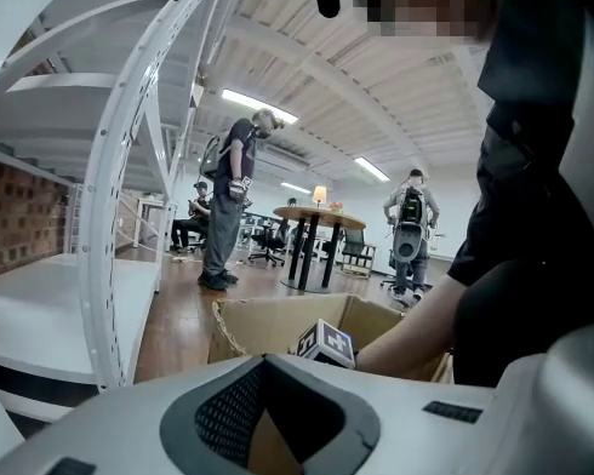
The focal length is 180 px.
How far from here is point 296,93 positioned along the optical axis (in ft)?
8.71

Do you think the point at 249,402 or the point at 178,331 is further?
the point at 178,331

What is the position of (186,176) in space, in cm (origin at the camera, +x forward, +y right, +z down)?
(381.3, -258.4, -153.7)

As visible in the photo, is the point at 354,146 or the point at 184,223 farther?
the point at 354,146

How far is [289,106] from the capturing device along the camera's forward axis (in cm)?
294.6

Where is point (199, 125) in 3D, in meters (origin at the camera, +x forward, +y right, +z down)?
(3.334, -2.000, -2.501)

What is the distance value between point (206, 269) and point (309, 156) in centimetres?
395.6

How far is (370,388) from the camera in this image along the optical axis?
0.204 ft

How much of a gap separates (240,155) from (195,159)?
3.62 m

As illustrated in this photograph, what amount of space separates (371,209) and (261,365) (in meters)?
5.00

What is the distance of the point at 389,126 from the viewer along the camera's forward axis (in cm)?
286.3

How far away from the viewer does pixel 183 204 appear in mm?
3736

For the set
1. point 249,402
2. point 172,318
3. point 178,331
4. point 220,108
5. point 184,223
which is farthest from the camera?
point 220,108

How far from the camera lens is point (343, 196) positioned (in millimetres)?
5058

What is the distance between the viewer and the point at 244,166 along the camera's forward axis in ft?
4.14

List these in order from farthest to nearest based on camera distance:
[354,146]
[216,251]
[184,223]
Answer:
[354,146]
[184,223]
[216,251]

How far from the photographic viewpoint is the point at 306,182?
4.83 metres

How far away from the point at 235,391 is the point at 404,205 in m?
2.48

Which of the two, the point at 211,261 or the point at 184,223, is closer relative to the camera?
the point at 211,261

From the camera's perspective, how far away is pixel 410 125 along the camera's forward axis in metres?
2.88

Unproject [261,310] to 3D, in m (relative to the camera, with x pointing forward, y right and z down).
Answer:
(0.330, -0.067, 0.142)

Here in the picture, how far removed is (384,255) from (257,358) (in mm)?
4730

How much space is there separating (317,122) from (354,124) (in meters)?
0.69
